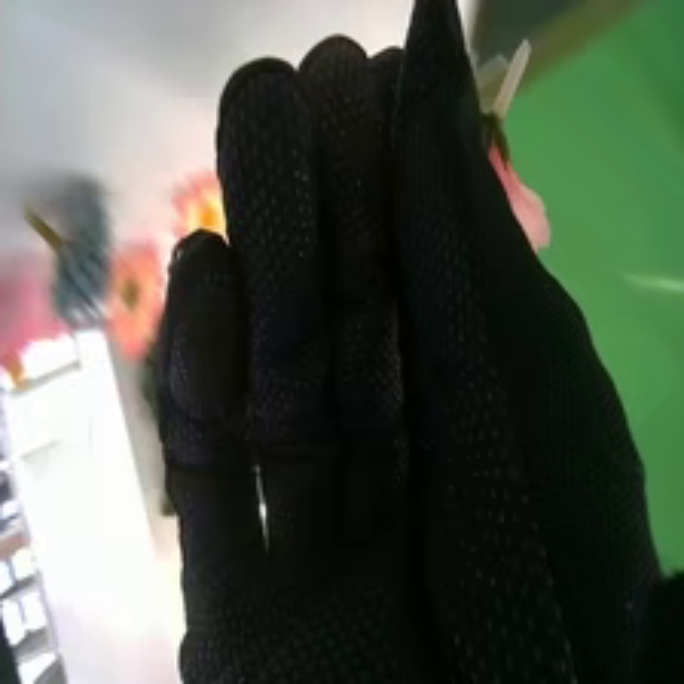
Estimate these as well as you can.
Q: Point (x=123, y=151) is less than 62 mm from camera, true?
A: no
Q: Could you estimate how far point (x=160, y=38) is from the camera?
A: about 4 in
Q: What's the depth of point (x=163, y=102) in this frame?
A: about 5 in
